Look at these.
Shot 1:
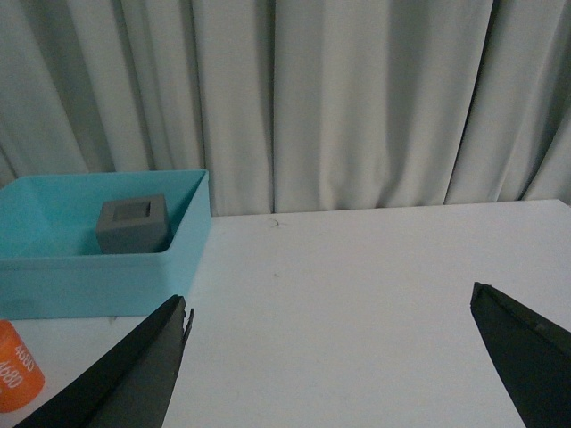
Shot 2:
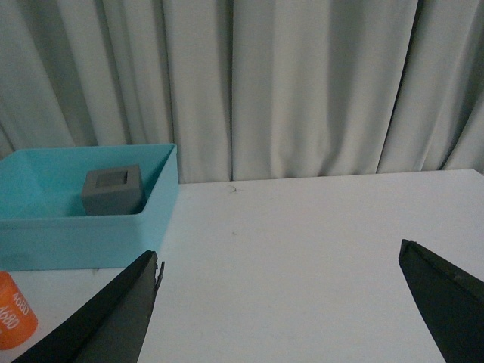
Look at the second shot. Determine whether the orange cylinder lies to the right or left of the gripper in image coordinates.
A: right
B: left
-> B
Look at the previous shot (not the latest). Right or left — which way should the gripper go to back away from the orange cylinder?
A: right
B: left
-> A
